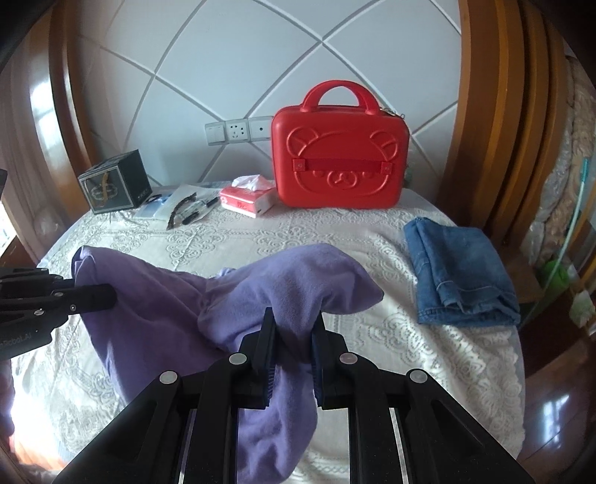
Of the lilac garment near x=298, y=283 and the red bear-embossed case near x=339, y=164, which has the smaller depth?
lilac garment
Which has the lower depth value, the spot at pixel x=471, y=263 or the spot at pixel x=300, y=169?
spot at pixel x=471, y=263
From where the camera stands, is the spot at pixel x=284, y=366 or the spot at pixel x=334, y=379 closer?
spot at pixel x=334, y=379
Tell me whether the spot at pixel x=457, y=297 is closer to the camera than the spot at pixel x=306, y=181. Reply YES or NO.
YES
